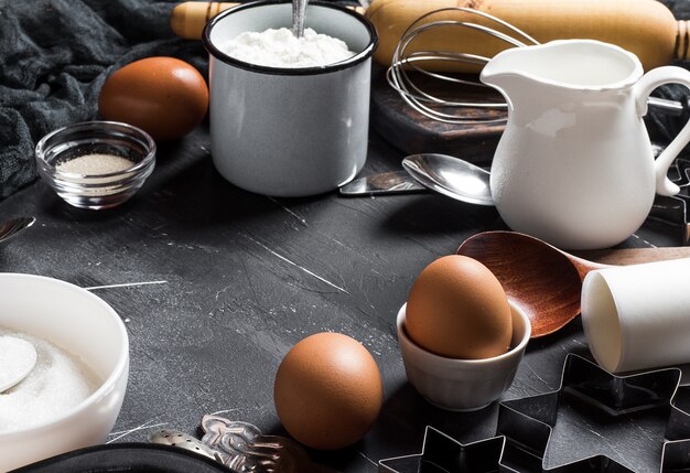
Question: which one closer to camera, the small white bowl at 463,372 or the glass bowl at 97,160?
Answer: the small white bowl

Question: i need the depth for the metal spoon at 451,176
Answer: 34.6 inches

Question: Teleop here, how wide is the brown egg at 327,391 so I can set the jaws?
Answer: 2.0 inches

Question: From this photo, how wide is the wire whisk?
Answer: 2.9 inches

